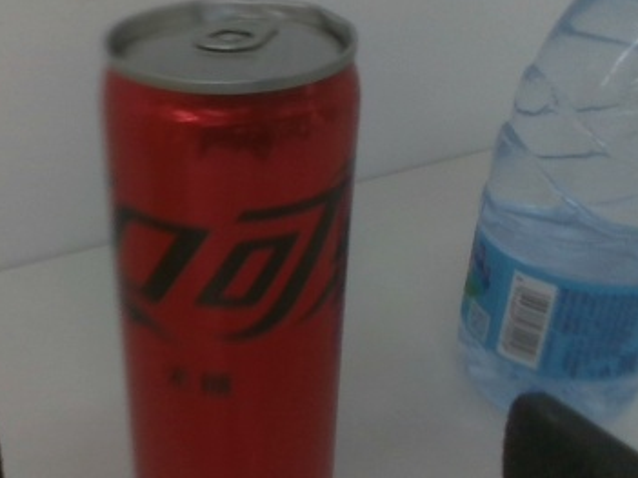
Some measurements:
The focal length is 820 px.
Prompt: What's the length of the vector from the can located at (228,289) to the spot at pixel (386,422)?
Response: 14.7 centimetres.

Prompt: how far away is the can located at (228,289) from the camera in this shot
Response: 16.5 centimetres.

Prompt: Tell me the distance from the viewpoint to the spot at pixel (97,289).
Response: 35.2 centimetres.

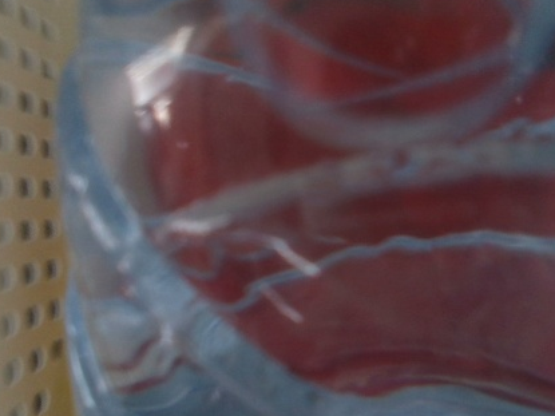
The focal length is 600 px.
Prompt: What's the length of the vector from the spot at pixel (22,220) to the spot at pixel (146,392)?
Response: 13.6 centimetres.

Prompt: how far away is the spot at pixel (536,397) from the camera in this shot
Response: 9.4 centimetres.

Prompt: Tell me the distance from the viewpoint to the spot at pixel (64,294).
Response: 24.1 centimetres.

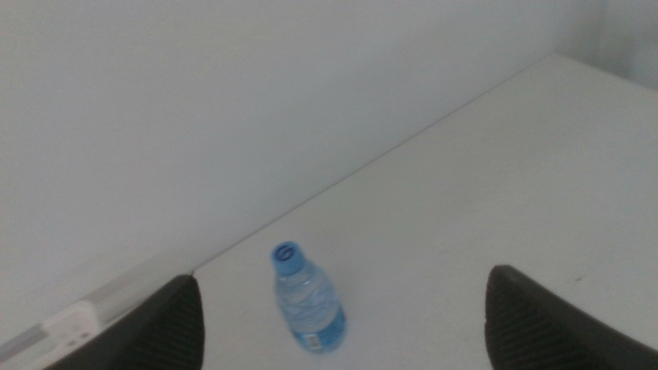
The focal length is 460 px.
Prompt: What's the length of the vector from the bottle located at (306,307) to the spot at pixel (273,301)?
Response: 15.3 centimetres.

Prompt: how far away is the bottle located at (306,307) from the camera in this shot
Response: 48.6 centimetres.

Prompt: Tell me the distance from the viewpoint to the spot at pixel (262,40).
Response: 56.0 centimetres.

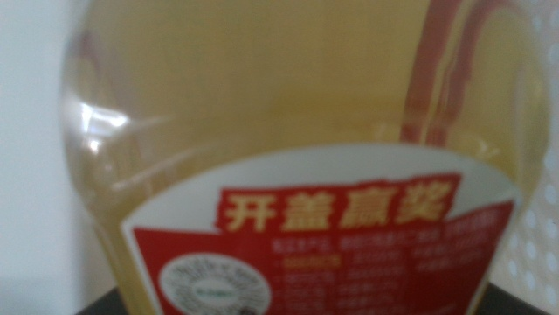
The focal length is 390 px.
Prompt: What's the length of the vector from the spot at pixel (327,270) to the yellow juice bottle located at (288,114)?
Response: 19.4 centimetres.

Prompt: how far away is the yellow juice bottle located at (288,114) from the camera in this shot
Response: 26.3 centimetres.

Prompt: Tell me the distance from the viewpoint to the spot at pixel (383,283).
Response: 8.6 centimetres.

